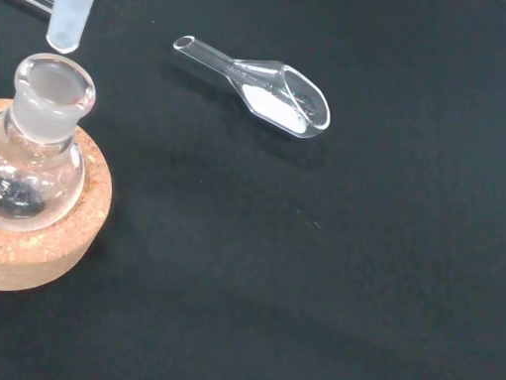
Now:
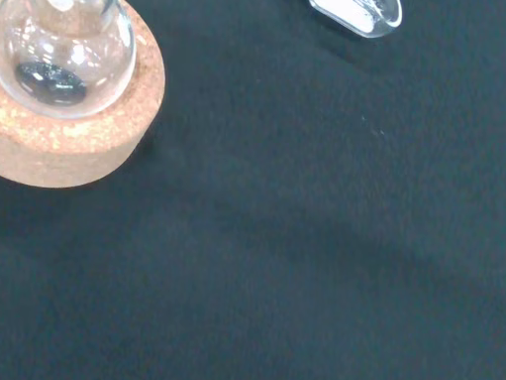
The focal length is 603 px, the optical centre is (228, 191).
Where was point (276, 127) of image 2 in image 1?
[218, 223]
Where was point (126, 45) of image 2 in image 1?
[76, 166]
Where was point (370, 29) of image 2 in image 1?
[303, 130]
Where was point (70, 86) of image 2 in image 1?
[27, 204]
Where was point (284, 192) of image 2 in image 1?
[224, 283]
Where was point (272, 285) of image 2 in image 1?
[212, 369]
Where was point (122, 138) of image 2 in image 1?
[71, 247]
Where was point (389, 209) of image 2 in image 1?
[322, 293]
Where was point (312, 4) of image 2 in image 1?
[251, 111]
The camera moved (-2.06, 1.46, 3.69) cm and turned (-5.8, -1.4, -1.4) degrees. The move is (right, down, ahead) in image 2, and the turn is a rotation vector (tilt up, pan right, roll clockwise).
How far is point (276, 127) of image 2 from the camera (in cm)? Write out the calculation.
In image 1: (218, 223)
Lens distortion: small
Corrected for the turn = (218, 223) rotated by (5.8, 1.4, 1.4) degrees = (233, 162)
Parallax in x = 233 - 276 = -43 px
Pixels from centre = 233 - 228 = 5 px
Depth = (focal length * move right - pixels from centre * move ahead) / parallax = (603 * (-2.06) - 5 * 3.69) / (-43) = (-1242.18 - 18.45) / (-43) = -1260.63 / (-43) = 29.3 cm
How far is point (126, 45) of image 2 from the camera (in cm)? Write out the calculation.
In image 1: (76, 166)
Lens distortion: small
Corrected for the turn = (76, 166) rotated by (5.8, 1.4, 1.4) degrees = (92, 101)
Parallax in y = 101 - 45 = 56 px
Pixels from centre = 101 - 191 = -90 px
Depth = (focal length * move down - pixels from centre * move ahead) / parallax = (603 * 1.46 - (-90) * 3.69) / 56 = (880.38 - (-332.1)) / 56 = 1212.48 / 56 = 21.7 cm
